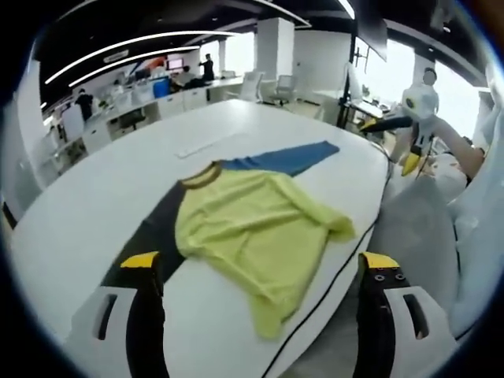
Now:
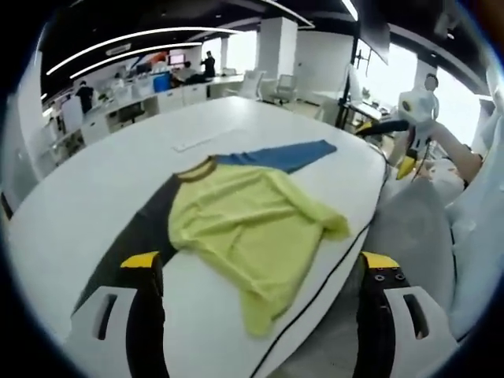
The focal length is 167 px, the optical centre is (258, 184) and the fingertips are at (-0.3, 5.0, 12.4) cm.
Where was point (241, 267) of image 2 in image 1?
[250, 272]
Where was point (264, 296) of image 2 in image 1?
[272, 299]
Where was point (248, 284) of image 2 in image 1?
[256, 289]
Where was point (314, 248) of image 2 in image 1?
[320, 250]
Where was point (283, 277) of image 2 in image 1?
[291, 280]
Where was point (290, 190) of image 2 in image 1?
[295, 193]
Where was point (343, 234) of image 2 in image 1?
[348, 235]
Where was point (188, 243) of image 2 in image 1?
[195, 250]
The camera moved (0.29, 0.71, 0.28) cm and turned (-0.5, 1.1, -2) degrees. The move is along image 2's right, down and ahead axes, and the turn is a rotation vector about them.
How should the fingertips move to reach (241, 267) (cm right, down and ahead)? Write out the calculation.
Same point in image 1: (250, 272)
Lens distortion: small
Corrected for the turn = (250, 272) rotated by (0.5, -1.1, 2) degrees = (244, 270)
Disparity in x = 244 - 241 = 3 px, too small to triangulate
Depth by eye: about 23.7 cm
Right of the camera: about -2.6 cm
Down from the camera: about 13.0 cm
Offset = (right, down, depth) - fingertips = (-2.6, 13.0, 23.7) - (-0.3, 5.0, 12.4) = (-2.3, 8.0, 11.3) cm
Between the fingers? no
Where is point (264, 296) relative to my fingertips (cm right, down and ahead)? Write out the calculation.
Same point in image 1: (272, 299)
Lens distortion: too large to triangulate
Depth by eye: about 19.4 cm
Right of the camera: about 0.8 cm
Down from the camera: about 15.6 cm
Offset = (right, down, depth) - fingertips = (0.8, 15.6, 19.4) - (-0.3, 5.0, 12.4) = (1.1, 10.6, 7.0) cm
Between the fingers? no
